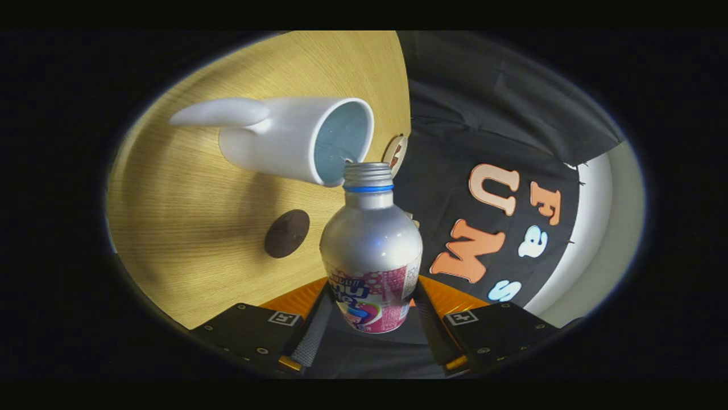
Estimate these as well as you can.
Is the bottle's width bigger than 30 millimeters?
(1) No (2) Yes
2
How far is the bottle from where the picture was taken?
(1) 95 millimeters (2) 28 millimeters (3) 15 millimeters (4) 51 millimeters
1
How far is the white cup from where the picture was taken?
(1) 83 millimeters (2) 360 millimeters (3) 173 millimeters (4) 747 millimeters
1
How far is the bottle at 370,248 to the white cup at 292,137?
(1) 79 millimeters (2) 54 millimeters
1
